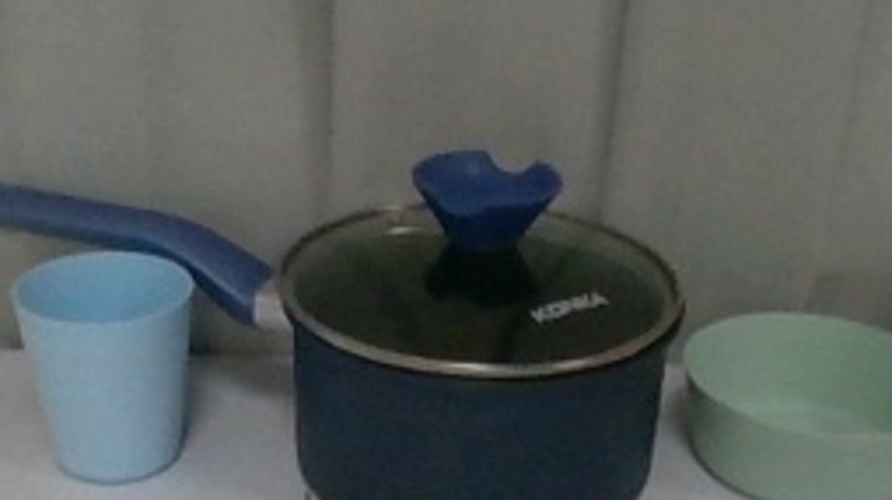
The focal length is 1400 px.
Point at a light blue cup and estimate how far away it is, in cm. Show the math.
Pixel: (103, 319)
Edge pixels: (103, 253), (103, 480)
Size in pixels = 480 - 253 = 227 px
Physical size ≈ 10.2 cm
Depth = focal length · physical size / size in pixels = 1400 · 10.2 / 227 = 62.9 cm
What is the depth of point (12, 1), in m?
0.599
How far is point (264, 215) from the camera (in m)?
0.658
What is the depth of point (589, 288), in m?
0.568
